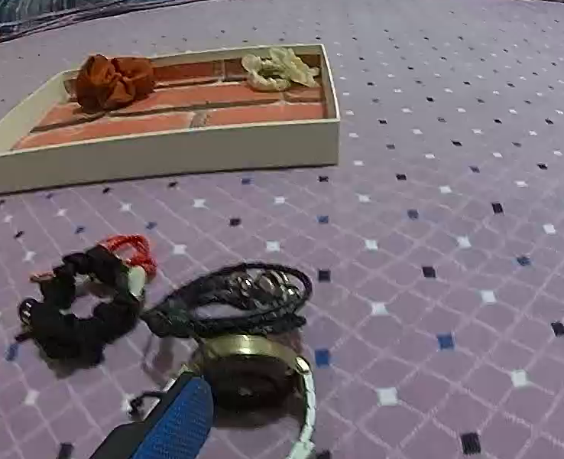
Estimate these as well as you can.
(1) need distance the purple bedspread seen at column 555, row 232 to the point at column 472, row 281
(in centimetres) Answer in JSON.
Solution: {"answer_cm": 7.2}
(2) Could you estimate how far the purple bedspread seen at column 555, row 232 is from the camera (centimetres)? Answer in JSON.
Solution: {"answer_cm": 23.9}
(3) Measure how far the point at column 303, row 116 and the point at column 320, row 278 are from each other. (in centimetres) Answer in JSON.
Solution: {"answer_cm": 22.0}
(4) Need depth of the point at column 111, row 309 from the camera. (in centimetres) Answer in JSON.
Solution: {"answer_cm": 20.6}
